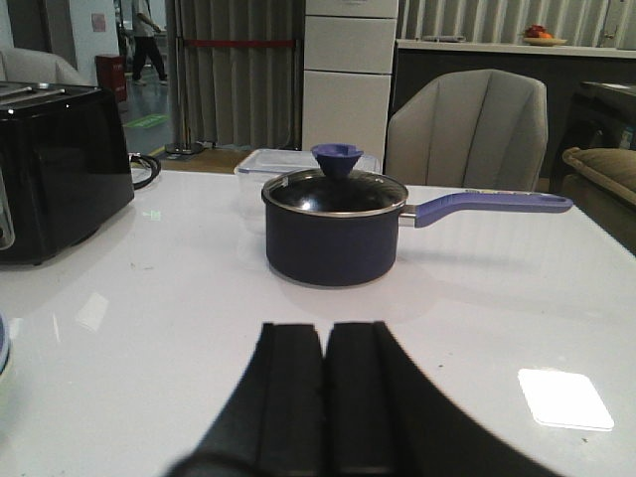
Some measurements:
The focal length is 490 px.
### Range to pixel 487,351? Give it in cm. Just the number.
45.0

### pixel 496,353 vs pixel 116,136, which is further away
pixel 116,136

### what's the real distance pixel 516,164 to pixel 123,439
Give it in cm. Just the number.
135.1

### Has pixel 488,127 got more than 80 centimetres of space between it and the camera?
yep

### Depth to pixel 516,164, please. Give it in cm. Just the number.
143.6

### So how far away from us is pixel 123,439 in this picture? Give it in cm. Just the number.
34.1

### What's the depth of pixel 587,401 in this frame? Give it in cm. Just the number.
39.2

### Using depth, how far is pixel 488,127 from pixel 487,351? Give it in cm. Just the number.
123.1

